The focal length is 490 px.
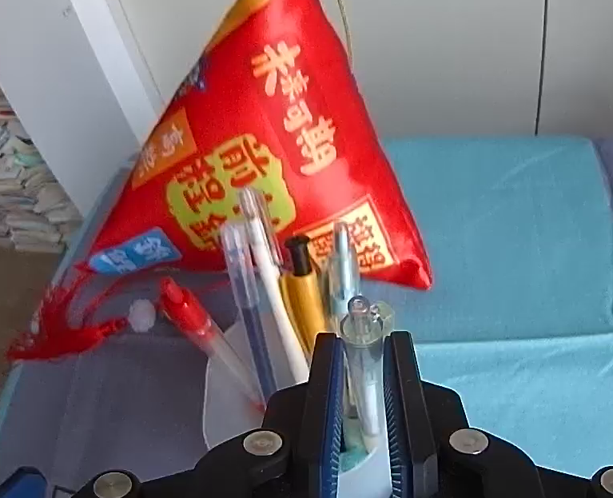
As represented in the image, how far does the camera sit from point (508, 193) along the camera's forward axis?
0.320 meters

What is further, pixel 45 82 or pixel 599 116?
pixel 45 82

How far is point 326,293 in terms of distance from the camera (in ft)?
0.579

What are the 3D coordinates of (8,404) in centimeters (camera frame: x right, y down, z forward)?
(-21.9, 11.5, 29.9)

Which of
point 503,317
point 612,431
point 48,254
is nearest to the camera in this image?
point 612,431

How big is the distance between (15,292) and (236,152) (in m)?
1.186

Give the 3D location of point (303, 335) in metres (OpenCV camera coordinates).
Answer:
(-0.001, 0.032, 0.184)

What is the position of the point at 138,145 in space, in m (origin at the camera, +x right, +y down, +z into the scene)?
(-0.243, -0.144, 0.669)

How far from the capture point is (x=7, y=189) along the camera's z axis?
1.023m

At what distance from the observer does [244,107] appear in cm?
22.8

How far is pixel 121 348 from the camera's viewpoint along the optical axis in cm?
31.3

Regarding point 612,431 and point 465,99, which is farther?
point 465,99

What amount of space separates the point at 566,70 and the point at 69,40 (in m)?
0.617

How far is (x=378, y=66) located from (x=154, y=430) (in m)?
0.466

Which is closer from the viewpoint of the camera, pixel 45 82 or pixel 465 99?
pixel 465 99

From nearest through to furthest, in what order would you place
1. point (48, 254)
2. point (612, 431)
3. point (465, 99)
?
point (612, 431)
point (465, 99)
point (48, 254)

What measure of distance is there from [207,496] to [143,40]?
2.131ft

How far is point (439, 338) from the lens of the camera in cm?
26.7

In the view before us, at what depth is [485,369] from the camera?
0.249 metres

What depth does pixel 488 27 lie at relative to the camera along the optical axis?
47.9cm

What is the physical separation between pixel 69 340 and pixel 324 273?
0.235 meters

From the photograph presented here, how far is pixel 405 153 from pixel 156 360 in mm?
236

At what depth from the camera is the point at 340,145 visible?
0.803ft
